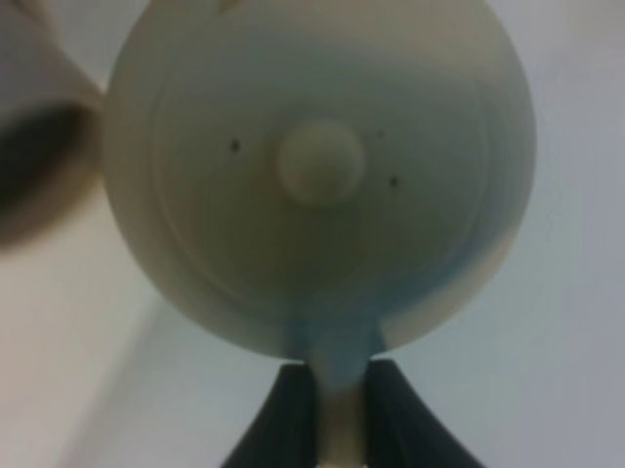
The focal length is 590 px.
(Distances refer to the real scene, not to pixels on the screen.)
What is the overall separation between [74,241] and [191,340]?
0.188 meters

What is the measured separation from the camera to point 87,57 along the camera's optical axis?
19.6cm

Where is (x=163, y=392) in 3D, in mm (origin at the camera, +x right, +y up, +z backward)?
(-115, -121, -462)

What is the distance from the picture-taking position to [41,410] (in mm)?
400

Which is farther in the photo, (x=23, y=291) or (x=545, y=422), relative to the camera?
(x=545, y=422)

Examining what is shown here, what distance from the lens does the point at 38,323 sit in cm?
30.5

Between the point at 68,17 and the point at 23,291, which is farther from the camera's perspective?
the point at 23,291

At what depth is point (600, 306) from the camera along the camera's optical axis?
0.321 m

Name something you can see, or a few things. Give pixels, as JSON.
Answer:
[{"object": "teapot", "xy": [319, 175]}]

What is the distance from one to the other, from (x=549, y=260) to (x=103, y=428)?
38.1cm

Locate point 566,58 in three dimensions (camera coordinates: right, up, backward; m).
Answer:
(0.129, 0.091, -0.300)

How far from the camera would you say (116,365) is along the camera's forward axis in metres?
0.456

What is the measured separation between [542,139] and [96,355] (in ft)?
1.041

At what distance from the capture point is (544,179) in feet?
1.026

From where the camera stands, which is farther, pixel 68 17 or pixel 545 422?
pixel 545 422

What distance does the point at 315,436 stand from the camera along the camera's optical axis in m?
0.104

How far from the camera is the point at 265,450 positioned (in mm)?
84
